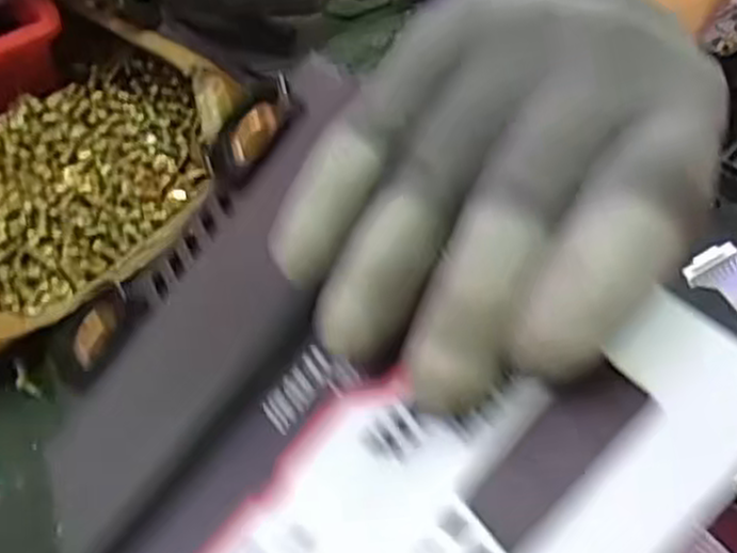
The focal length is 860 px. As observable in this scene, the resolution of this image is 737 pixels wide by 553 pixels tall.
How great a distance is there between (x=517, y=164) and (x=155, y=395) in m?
0.148

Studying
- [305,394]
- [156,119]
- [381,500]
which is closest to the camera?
[381,500]

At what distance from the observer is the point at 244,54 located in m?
0.497

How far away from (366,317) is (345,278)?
1.1cm

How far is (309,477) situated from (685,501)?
3.53 inches

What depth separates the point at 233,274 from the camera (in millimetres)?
271

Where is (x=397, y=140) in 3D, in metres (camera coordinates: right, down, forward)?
(0.007, -0.031, 0.199)

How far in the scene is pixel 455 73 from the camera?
7.78 inches

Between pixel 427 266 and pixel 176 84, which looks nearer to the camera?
pixel 427 266

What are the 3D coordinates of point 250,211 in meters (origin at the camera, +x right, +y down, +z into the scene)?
(-0.037, -0.020, 0.274)

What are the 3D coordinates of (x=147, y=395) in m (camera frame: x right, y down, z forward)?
(-0.069, 0.037, 0.270)

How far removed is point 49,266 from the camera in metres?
0.374

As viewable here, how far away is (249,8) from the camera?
1.549 ft

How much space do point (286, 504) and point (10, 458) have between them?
19.5 cm

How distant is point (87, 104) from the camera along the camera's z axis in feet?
1.417

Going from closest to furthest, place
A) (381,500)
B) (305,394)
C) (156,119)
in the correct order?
(381,500)
(305,394)
(156,119)

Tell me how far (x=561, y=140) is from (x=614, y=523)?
0.077 metres

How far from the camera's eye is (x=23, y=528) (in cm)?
32.4

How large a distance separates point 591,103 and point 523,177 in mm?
22

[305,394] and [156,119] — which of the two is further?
[156,119]

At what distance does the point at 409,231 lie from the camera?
193 millimetres

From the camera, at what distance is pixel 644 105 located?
17.5cm
